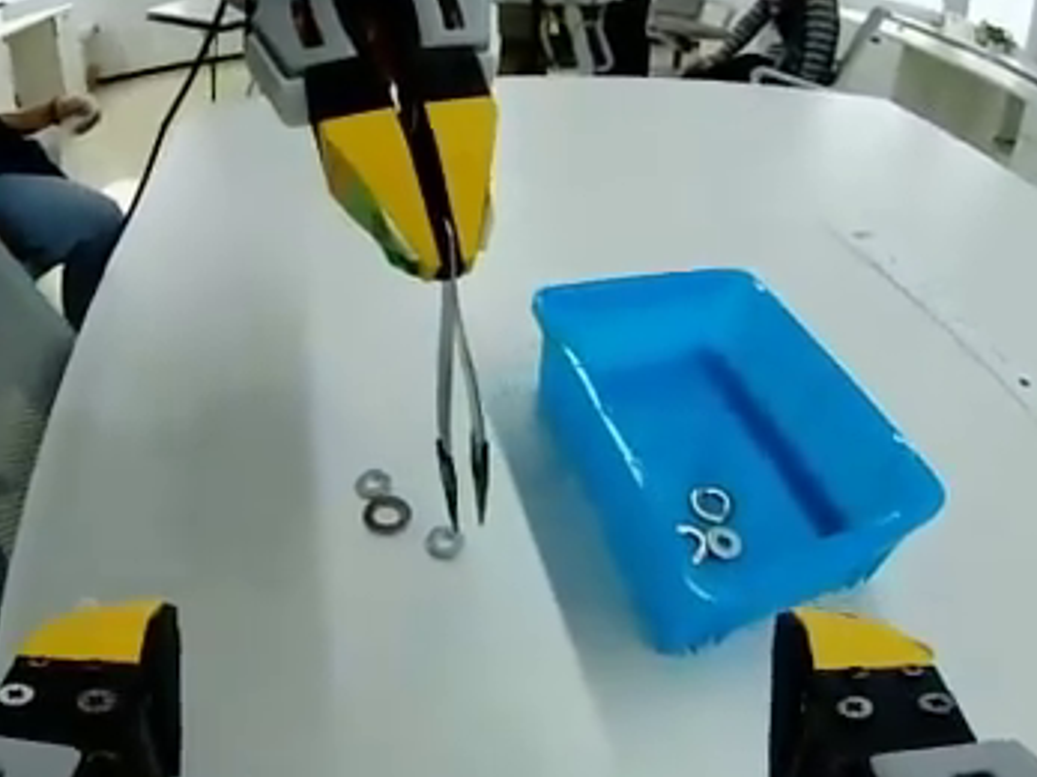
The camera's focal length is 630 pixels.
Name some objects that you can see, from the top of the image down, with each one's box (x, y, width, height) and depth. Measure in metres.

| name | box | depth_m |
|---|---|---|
| blue plastic tray | [532, 269, 412, 382] | 0.314 |
| metal washer | [687, 484, 48, 42] | 0.253 |
| metal washer | [362, 493, 50, 42] | 0.249 |

